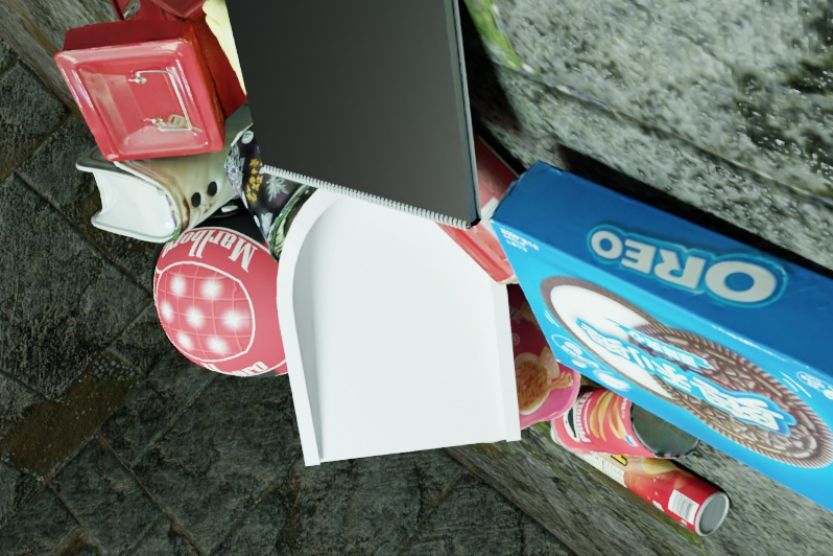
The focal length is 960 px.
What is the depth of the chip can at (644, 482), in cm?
106.3
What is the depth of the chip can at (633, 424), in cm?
88.8
